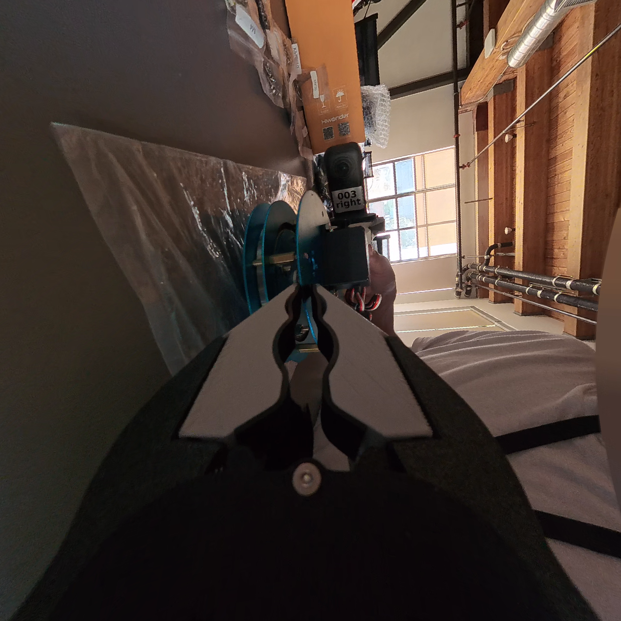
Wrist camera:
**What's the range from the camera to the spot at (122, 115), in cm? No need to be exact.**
The camera is 10 centimetres from the spot at (122, 115).

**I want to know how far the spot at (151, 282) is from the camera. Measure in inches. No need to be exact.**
4 inches.

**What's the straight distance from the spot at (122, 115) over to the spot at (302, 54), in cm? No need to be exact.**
I get 40 centimetres.

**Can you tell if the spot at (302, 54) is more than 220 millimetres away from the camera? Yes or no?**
yes

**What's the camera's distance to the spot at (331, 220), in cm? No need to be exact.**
Estimated at 32 centimetres.

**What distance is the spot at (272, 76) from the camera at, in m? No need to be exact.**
Roughly 0.26 metres.

